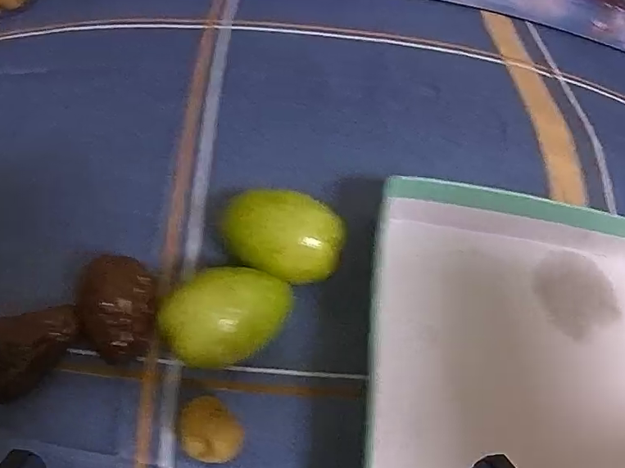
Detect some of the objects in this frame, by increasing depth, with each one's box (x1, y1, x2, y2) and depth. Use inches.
green fruit: [157, 268, 292, 368]; 7.2 in
dark brown date: [77, 254, 156, 363]; 7.5 in
green fruit: [220, 189, 345, 284]; 7.7 in

